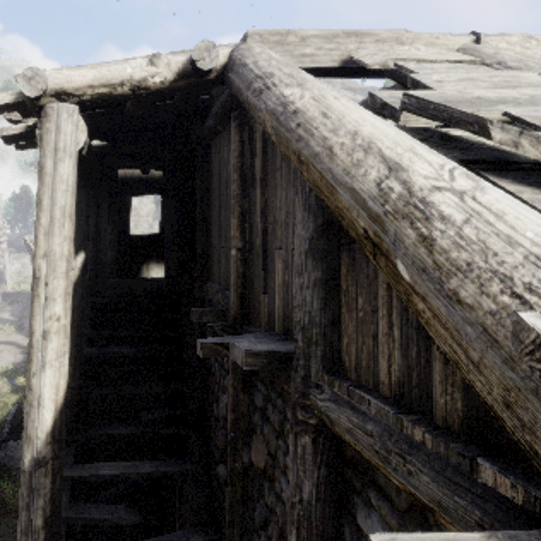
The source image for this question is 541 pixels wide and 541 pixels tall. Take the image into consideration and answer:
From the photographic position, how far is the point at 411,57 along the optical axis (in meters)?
5.78

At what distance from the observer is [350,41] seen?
6026 millimetres

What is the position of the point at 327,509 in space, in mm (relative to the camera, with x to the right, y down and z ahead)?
(299, 1362, 3429)

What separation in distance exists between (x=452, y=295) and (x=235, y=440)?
425cm

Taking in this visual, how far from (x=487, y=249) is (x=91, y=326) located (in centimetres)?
899

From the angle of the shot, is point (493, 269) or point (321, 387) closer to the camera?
point (493, 269)

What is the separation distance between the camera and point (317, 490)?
3.45 meters

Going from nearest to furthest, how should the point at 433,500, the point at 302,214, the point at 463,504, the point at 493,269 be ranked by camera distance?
the point at 493,269 → the point at 463,504 → the point at 433,500 → the point at 302,214

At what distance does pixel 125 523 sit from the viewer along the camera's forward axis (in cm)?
715

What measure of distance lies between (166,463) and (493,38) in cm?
679

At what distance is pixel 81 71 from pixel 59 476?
14.0ft

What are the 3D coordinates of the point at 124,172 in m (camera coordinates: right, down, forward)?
(-3.38, -2.29, 12.04)

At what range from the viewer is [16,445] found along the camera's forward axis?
66.0 ft

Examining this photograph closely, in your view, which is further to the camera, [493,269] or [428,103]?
[428,103]

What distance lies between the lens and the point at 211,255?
25.9ft

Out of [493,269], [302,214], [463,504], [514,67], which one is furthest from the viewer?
[514,67]

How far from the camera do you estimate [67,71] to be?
5.48m

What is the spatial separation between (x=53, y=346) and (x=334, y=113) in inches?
149

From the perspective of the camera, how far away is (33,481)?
215 inches

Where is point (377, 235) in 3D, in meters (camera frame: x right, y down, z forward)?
(0.46, -0.17, 2.55)

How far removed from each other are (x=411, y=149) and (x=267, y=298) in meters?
2.53

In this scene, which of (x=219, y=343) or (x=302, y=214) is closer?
(x=302, y=214)

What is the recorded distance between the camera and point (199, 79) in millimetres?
5912
